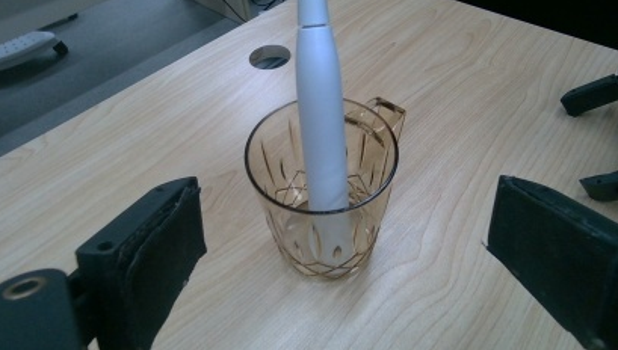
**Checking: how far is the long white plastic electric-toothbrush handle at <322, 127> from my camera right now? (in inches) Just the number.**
6.7

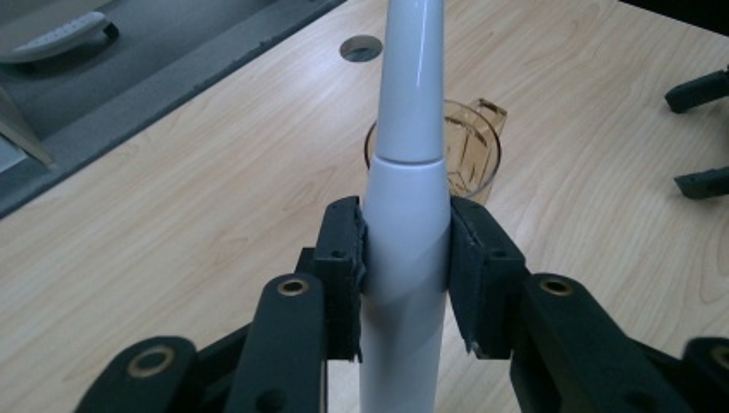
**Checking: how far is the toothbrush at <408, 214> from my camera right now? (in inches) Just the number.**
3.4

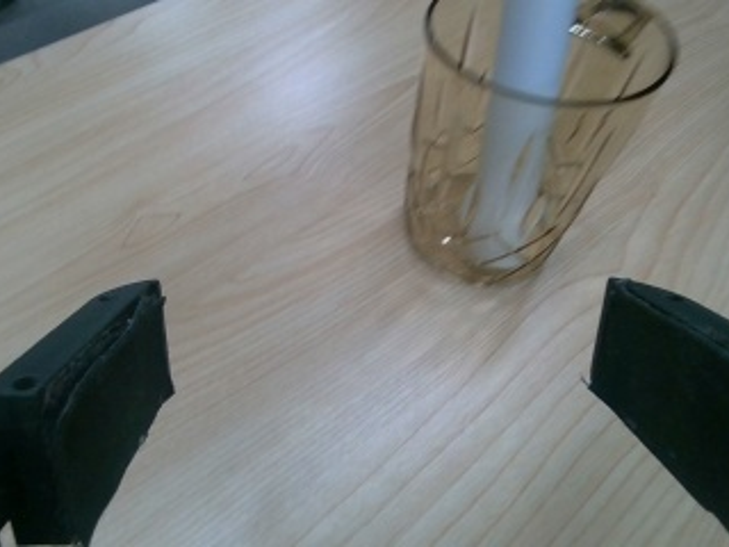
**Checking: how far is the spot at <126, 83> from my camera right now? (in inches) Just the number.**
11.6

